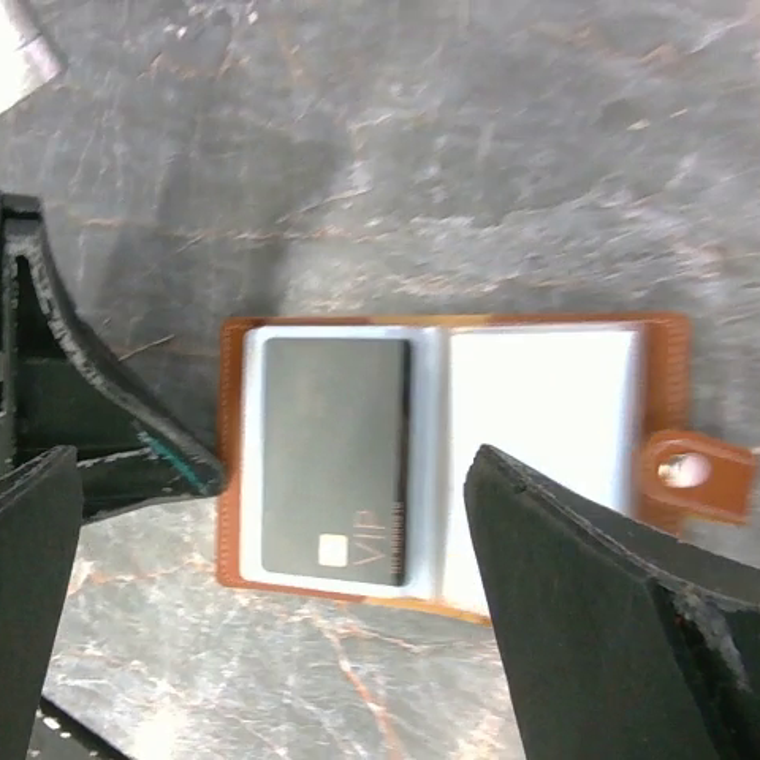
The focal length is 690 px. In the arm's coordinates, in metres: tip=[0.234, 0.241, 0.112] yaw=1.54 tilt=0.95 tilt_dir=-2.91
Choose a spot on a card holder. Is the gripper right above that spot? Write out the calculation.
Card holder: at (662, 474)
Where the gripper would land: (367, 434)
Error right in the image ≈ 0.089 m
Error up in the image ≈ -0.009 m
Image right, in the arm's axes = (cos(yaw), sin(yaw)) = (cos(1.54), sin(1.54)) = (0.031, 1.000)
Image up, in the arm's axes = (-sin(yaw), cos(yaw)) = (-1.000, 0.031)
Move = error right × image right + error up × image up = 0.089 × (0.031, 1.000) + (-0.009) × (-1.000, 0.031) = (0.012, 0.089) m
New position = tip + move = (0.234, 0.241) + (0.012, 0.089) = (0.246, 0.330) m
Length of the move = √(0.012² + 0.089²) = 0.090 m
Lined up (within 0.02 m)? 0.090 ≥ 0.02, so no
